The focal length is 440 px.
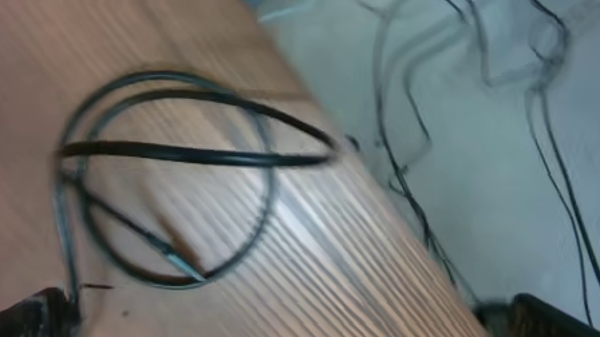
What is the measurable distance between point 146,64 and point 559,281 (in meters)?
1.19

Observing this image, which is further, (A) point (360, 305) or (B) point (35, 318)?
(A) point (360, 305)

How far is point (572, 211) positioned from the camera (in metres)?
1.08

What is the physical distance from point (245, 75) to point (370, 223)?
11.4 centimetres

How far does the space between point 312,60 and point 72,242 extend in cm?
81.8

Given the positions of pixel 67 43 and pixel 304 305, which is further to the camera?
pixel 304 305

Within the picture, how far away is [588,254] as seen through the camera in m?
1.10

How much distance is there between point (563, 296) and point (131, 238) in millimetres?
1180

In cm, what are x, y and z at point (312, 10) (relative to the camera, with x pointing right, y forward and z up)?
(2.9, 99.0, 36.6)

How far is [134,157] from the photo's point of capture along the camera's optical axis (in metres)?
0.25

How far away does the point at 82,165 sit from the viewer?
256 millimetres

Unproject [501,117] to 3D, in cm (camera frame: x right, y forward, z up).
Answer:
(48.0, 103.4, 12.3)

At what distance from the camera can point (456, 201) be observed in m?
1.07

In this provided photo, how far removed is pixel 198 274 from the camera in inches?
10.58

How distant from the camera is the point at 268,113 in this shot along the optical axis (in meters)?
0.25

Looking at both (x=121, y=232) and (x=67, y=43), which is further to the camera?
(x=121, y=232)

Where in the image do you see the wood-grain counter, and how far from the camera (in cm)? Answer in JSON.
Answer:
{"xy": [6, 26], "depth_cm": 23.8}

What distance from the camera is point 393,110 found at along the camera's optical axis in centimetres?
103.5

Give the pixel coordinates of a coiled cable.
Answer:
[172, 155]
